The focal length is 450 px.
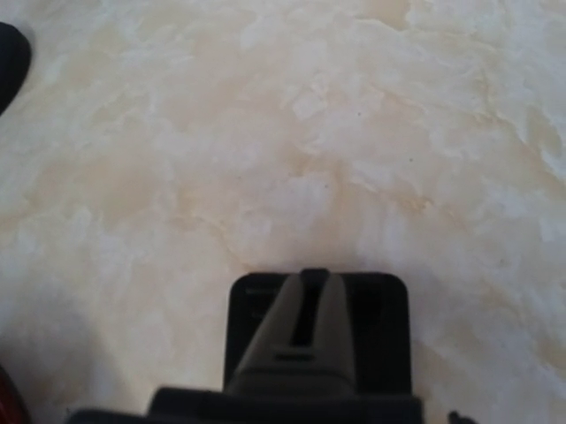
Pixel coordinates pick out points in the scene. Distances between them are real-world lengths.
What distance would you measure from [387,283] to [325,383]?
0.09 meters

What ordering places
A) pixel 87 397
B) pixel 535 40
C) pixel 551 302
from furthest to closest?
1. pixel 535 40
2. pixel 87 397
3. pixel 551 302

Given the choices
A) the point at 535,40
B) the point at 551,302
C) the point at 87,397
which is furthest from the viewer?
the point at 535,40

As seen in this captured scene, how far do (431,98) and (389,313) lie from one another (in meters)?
0.11

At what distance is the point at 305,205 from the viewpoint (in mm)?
200

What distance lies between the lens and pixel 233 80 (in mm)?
238

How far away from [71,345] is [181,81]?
15.1cm

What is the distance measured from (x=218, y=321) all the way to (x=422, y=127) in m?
0.13

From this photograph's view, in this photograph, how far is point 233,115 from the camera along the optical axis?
0.750ft

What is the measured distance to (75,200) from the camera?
228mm

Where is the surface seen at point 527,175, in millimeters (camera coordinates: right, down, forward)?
(110, -16, 185)

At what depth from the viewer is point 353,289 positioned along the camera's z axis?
0.17 metres

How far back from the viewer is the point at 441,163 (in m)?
0.20

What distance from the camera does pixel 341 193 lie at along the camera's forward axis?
7.83 inches

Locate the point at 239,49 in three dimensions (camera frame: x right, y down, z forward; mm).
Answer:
(-22, -93, 248)

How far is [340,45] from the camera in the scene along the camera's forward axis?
0.23 m

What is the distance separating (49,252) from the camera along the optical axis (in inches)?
8.57

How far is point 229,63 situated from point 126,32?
8.7 centimetres

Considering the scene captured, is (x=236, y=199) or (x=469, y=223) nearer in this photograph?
(x=469, y=223)

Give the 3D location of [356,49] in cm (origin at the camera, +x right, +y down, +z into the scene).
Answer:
(4.2, -8.7, 23.1)

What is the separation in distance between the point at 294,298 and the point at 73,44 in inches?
9.94

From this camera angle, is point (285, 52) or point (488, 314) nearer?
point (488, 314)

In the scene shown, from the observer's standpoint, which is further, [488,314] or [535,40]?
[535,40]
